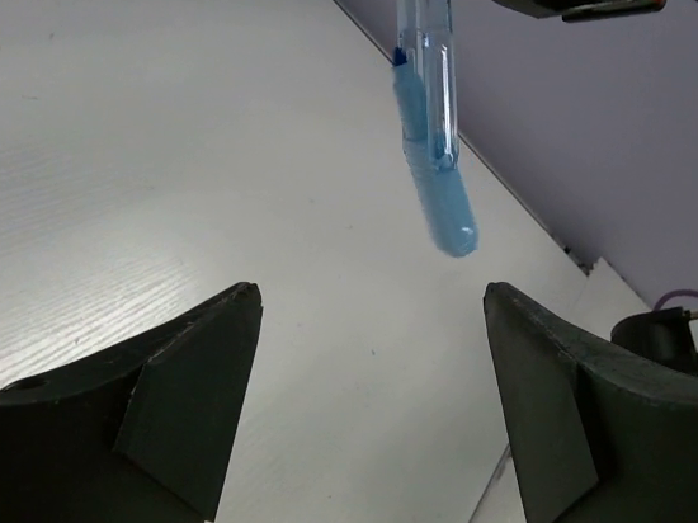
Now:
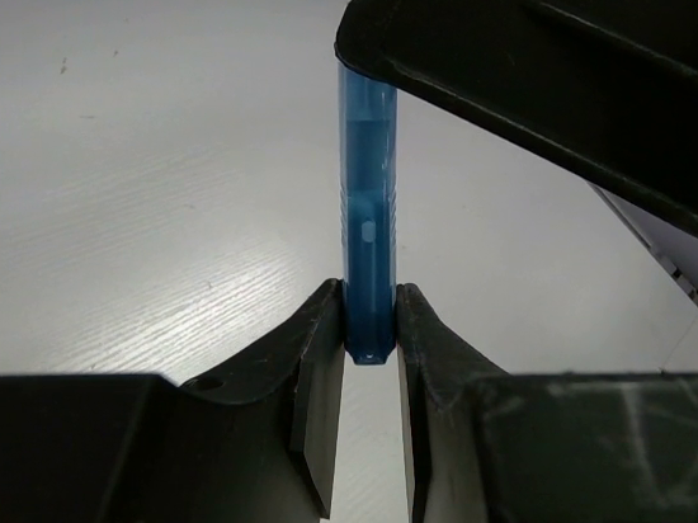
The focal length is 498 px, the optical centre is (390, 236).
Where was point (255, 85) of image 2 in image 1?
[197, 76]
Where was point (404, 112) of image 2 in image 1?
[335, 107]
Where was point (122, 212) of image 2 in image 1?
[84, 192]
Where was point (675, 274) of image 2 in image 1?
[566, 250]
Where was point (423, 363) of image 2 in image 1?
on the gripper
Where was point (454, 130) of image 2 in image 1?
[380, 125]
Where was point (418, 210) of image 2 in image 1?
[359, 194]
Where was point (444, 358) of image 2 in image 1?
on the gripper
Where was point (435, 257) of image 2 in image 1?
[379, 235]
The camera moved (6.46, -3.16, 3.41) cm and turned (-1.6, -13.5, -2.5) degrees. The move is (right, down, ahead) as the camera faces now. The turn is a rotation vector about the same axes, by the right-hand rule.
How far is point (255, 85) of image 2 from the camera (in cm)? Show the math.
Same point in image 1: (197, 76)
Lens distortion: small
With the camera's turn undone = (197, 76) rotated by (1.6, 13.5, 2.5) degrees = (329, 65)
Parallax in x = 329 − 255 = 74 px
Pixels from centre = 329 − 390 = -61 px
Depth = (focal length × move right − pixels from centre × move ahead) ÷ parallax = (498 × 6.46 − (-61) × 3.41) ÷ 74 = (3217.08 − (-208.01)) ÷ 74 = 3425.09 ÷ 74 = 46.3 cm
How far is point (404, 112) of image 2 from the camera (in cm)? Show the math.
Same point in image 1: (335, 107)
Lens distortion: small
With the camera's turn undone = (335, 107) rotated by (1.6, 13.5, 2.5) degrees = (459, 92)
Parallax in x = 459 − 404 = 55 px
Pixels from centre = 459 − 390 = 69 px
Depth = (focal length × move right − pixels from centre × move ahead) ÷ parallax = (498 × 6.46 − 69 × 3.41) ÷ 55 = (3217.08 − 235.29) ÷ 55 = 2981.79 ÷ 55 = 54.2 cm
